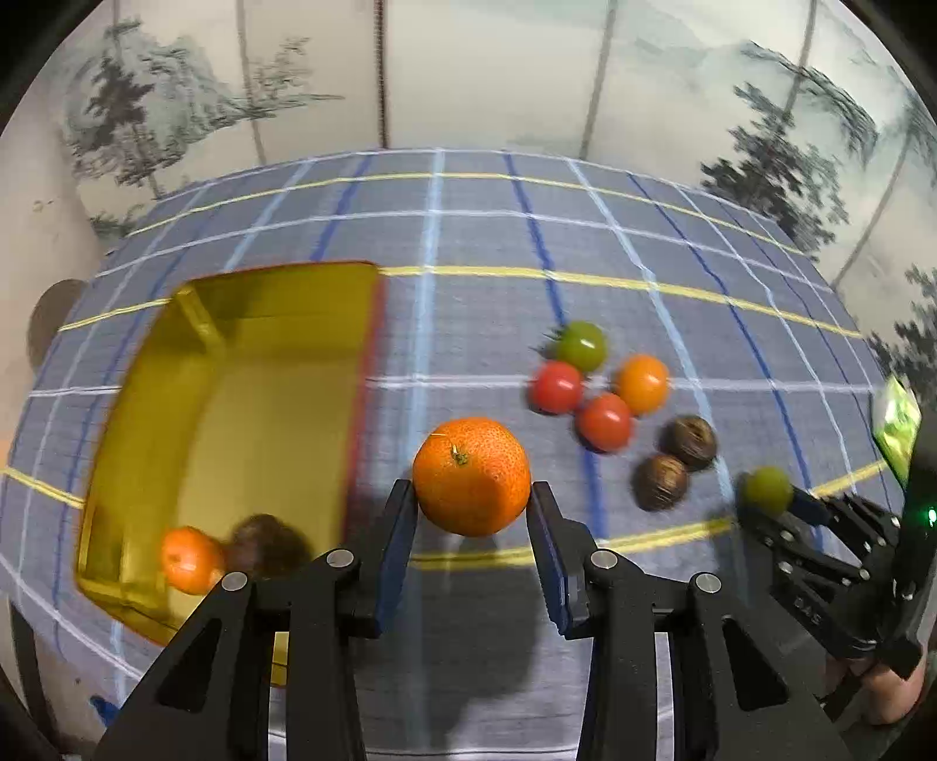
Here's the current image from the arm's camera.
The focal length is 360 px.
Question: If you read the image row by row starting at the bottom edge, which of the orange tomato located at (193,561) or the dark brown fruit located at (691,442) comes up first?
A. the dark brown fruit
B. the orange tomato
Answer: B.

Question: In image coordinates where y increases downward, which object has the smaller y value: the orange tomato located at (193,561) or the dark brown fruit located at (691,442)?
A. the orange tomato
B. the dark brown fruit
Answer: B.

Question: To move the view from the orange tomato located at (193,561) over to the dark brown fruit located at (691,442), should the camera pan right or left?
A. left
B. right
Answer: B.

Question: After exchanging the positions of the dark brown fruit located at (691,442) and the orange tomato located at (193,561), would the camera see the orange tomato located at (193,561) as the more distant of the two?
A. yes
B. no
Answer: A.

Question: To centre the orange tomato located at (193,561) by trimming the frame, which side should I trim, left or right?
A. left
B. right
Answer: B.

Question: First claim: the green tomato located at (580,342) is closer to the camera than the orange tomato located at (193,561). Second claim: the orange tomato located at (193,561) is closer to the camera than the green tomato located at (580,342). Which should be accepted, the second claim or the first claim?
A. the second claim
B. the first claim
Answer: A.

